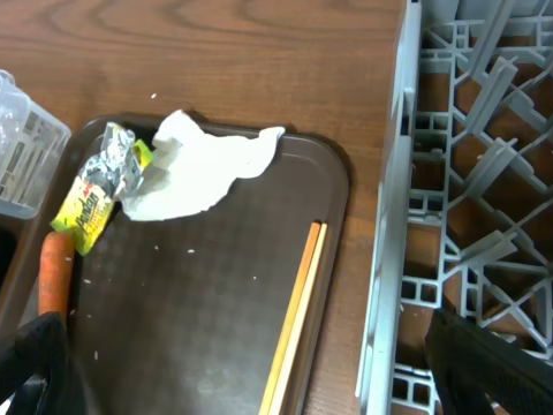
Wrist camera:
Input: Would you need to add to the carrot at 59,248's x-coordinate to reach the centre's x?
Output: Yes
Input: In a vertically flipped version of this photo, is the dishwasher rack at 499,30 on the right or left?
Output: Right
